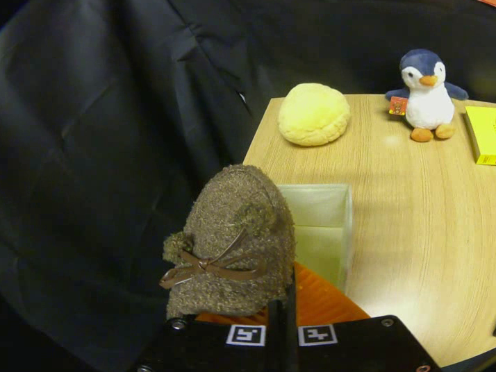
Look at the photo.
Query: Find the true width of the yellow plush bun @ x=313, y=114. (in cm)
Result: Approximately 15.5 centimetres.
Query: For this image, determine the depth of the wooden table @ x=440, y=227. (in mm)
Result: Approximately 331 millimetres.
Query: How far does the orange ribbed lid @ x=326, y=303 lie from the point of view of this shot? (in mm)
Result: Approximately 91 millimetres.
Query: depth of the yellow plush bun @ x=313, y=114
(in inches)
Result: Approximately 18.0 inches.
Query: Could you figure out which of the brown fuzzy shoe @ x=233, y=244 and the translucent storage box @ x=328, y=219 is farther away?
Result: The translucent storage box.
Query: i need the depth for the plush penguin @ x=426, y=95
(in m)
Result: Approximately 0.382 metres.
